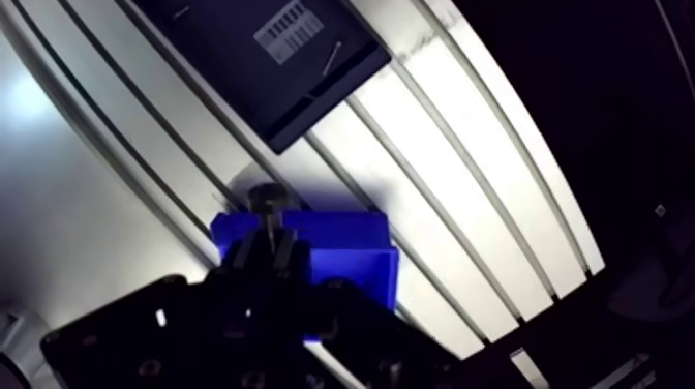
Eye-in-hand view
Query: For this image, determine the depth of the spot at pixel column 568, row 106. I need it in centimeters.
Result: 104.0 cm
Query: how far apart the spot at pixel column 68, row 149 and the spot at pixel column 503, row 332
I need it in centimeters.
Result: 54.1 cm
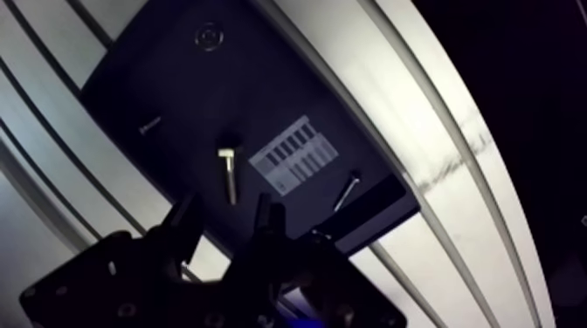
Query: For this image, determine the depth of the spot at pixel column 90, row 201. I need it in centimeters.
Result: 26.1 cm
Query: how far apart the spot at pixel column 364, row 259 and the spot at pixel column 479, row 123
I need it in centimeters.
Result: 14.1 cm
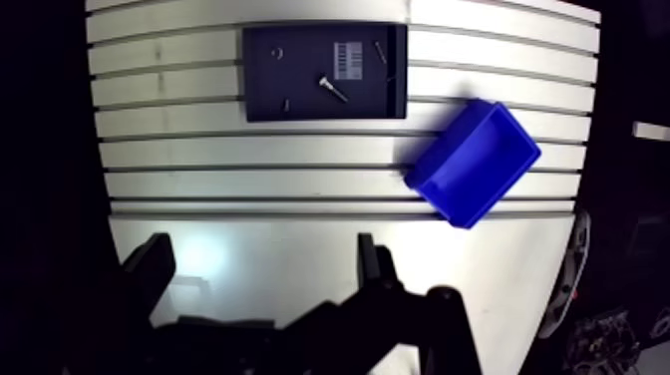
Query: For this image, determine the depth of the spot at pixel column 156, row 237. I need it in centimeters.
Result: 15.3 cm
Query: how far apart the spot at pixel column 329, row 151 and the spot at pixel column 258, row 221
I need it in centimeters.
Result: 14.8 cm
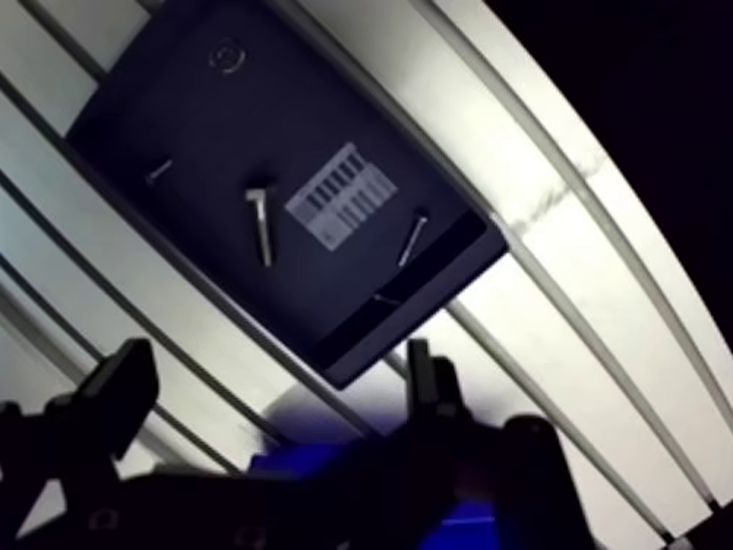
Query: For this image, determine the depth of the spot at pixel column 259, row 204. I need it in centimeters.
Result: 28.5 cm
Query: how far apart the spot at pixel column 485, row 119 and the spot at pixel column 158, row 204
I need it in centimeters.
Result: 18.1 cm
